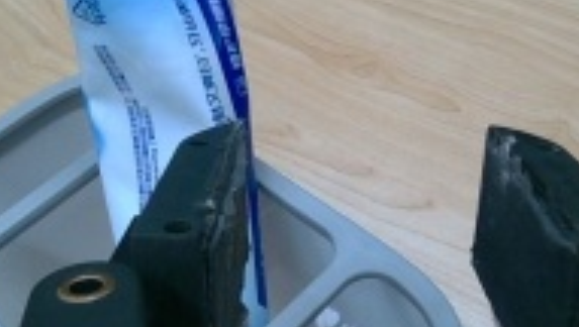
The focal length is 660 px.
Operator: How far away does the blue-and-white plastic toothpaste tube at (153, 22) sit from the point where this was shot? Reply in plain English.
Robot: The blue-and-white plastic toothpaste tube at (153, 22) sits about 142 mm away.
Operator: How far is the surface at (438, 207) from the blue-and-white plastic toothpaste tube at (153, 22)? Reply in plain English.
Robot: ~186 mm
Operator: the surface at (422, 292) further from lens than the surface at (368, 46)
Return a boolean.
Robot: false
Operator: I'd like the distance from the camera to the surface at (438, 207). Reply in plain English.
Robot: Estimated at 293 mm.
